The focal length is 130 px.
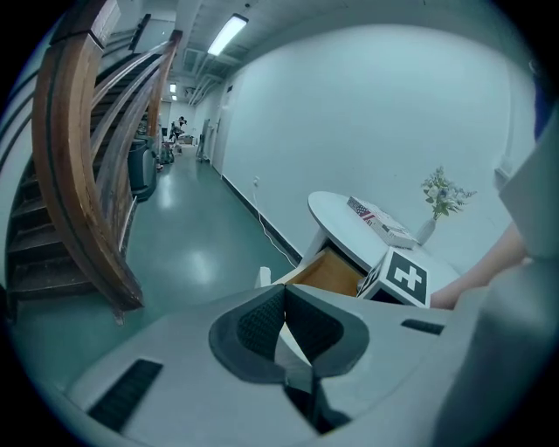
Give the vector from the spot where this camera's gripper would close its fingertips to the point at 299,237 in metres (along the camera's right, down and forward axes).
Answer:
(0.139, 0.074, 0.999)

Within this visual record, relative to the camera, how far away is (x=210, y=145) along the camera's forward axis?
2679 mm

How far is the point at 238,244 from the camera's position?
113.3cm

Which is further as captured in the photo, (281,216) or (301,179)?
(281,216)

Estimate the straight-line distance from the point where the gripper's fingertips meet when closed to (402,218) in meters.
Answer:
0.764

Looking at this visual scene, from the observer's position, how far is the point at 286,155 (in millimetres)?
1082

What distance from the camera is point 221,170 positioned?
90.12 inches

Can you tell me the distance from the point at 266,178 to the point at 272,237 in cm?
61.8

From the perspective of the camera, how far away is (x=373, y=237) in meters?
0.302

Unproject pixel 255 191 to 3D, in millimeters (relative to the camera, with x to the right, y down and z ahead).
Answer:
(-309, -358, 1504)

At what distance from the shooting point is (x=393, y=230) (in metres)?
0.305

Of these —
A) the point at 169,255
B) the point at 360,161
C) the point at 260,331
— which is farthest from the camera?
the point at 169,255

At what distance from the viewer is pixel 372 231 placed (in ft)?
1.107

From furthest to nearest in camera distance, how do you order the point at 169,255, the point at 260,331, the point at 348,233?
the point at 169,255
the point at 348,233
the point at 260,331

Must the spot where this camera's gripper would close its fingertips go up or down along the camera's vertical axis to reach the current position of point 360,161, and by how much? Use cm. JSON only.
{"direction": "up", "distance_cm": 41.2}

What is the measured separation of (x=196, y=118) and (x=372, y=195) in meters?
5.040

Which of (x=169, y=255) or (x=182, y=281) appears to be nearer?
(x=182, y=281)

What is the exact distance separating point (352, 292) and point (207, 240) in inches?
44.08

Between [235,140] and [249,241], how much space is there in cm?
156.9

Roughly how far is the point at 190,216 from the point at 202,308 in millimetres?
1470

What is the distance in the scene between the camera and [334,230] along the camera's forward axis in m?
0.268

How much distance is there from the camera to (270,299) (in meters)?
0.082

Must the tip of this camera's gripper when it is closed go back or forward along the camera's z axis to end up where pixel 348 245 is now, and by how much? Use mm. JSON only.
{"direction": "forward", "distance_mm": 123}

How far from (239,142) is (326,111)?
1337 mm

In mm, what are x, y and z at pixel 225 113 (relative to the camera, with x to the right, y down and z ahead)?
(-1083, -2111, 2001)

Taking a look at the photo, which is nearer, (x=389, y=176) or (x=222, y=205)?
(x=389, y=176)

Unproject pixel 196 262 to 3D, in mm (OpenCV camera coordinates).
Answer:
(-626, 297, 852)
